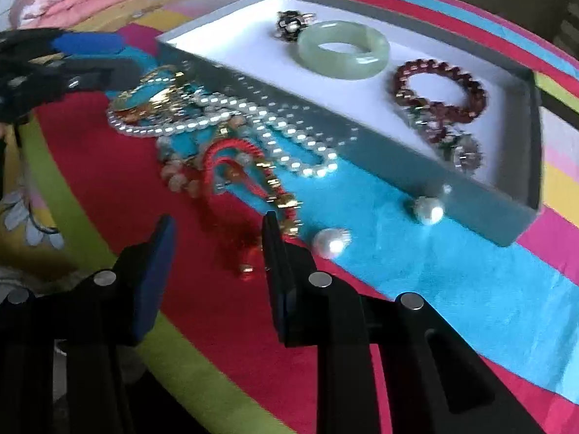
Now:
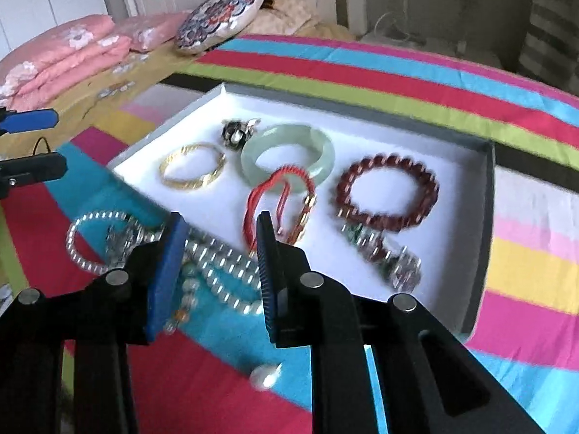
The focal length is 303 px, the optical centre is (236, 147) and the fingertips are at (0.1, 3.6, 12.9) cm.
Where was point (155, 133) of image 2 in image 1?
[208, 18]
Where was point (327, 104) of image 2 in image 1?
[380, 14]
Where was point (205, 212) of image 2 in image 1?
[265, 76]
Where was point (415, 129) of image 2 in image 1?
[465, 49]
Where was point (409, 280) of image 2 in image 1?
[470, 162]
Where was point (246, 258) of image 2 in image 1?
[307, 123]
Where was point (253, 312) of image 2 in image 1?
[314, 176]
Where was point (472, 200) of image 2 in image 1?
[518, 118]
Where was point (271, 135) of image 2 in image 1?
[328, 29]
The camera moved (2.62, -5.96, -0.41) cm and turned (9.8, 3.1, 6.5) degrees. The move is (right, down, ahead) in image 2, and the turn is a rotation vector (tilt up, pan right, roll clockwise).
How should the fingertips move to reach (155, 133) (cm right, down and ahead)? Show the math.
Match in image 1: (208, 18)
Lens distortion: too large to triangulate
Estimated depth: about 29.1 cm
Right of the camera = (x - centre x) * depth / focal length = (155 - 236) * 29.1 / 303 = -7.8 cm
Down from the camera = (y - centre y) * depth / focal length = (133 - 147) * 29.1 / 303 = -1.3 cm
From the fingertips = (right, down, depth) - fingertips = (-7.8, -1.3, 29.1) - (0.1, 3.6, 12.9) = (-7.9, -4.9, 16.2) cm
Would the fingertips close on that exact spot? no
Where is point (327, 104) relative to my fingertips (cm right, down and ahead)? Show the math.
Match in image 1: (380, 14)
Lens distortion: too large to triangulate
Estimated depth: about 28.0 cm
Right of the camera: about 8.8 cm
Down from the camera: about -4.1 cm
From the fingertips = (right, down, depth) - fingertips = (8.8, -4.1, 28.0) - (0.1, 3.6, 12.9) = (8.7, -7.7, 15.1) cm
Would the fingertips close on that exact spot? no
